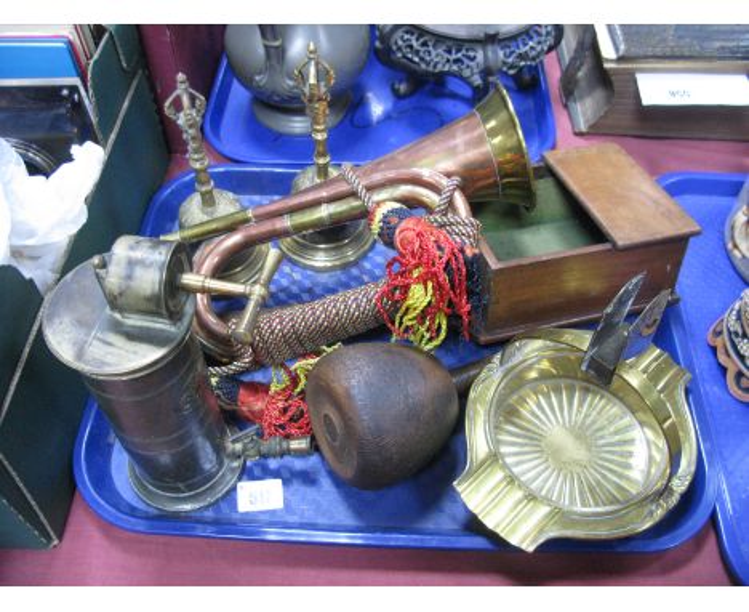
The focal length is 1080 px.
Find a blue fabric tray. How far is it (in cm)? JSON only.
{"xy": [319, 487], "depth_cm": 74.5}
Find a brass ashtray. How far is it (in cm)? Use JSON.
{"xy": [576, 441], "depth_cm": 73.4}
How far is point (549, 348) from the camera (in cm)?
74.8
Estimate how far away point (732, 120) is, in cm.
96.1
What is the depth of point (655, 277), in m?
0.79
